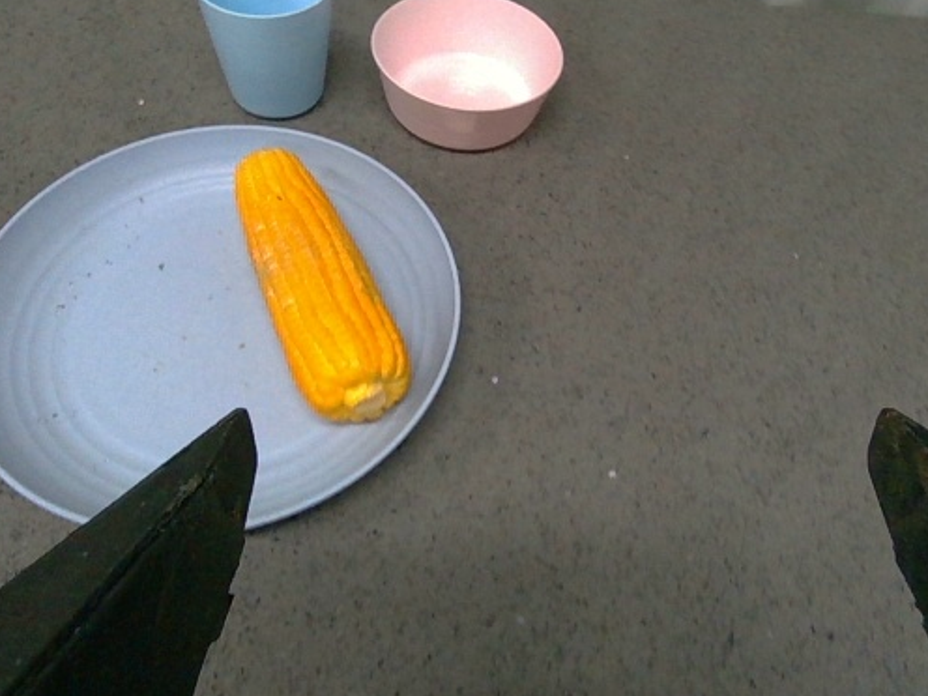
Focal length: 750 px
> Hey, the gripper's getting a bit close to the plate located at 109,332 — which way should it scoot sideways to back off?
Right
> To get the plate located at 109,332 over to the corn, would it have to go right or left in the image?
Right
